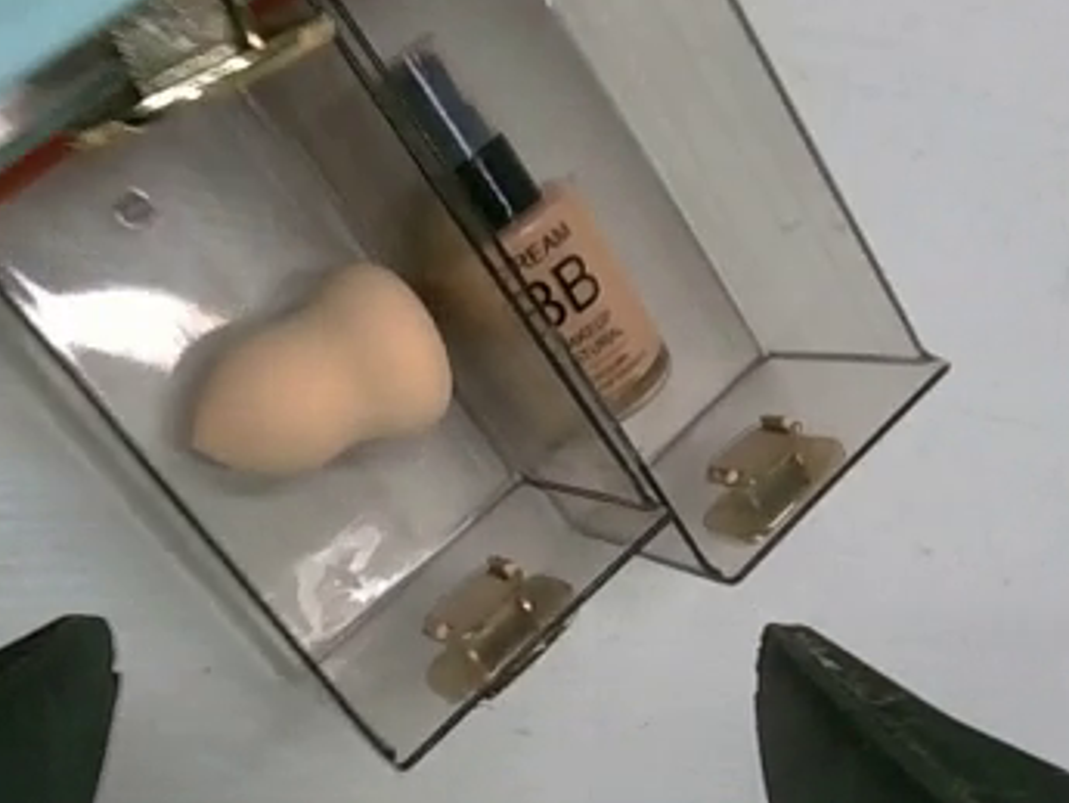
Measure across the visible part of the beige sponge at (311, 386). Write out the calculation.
Actual span ≈ 3.4 cm
Edge pixels: (285, 312), (338, 458)
Span in the image = √((338 − 285)² + (458 − 312)²) = 155 px
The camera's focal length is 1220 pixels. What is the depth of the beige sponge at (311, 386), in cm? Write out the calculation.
Distance from the camera = focal length × actual span / span in the image = 1220 × 3.4 / 155 = 26.8 cm
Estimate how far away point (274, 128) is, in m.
0.281
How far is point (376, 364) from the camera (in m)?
0.261
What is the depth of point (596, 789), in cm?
33.9
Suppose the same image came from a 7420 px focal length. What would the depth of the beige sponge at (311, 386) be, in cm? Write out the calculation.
Distance from the camera = focal length × actual span / span in the image = 7420 × 3.4 / 155 = 162.8 cm
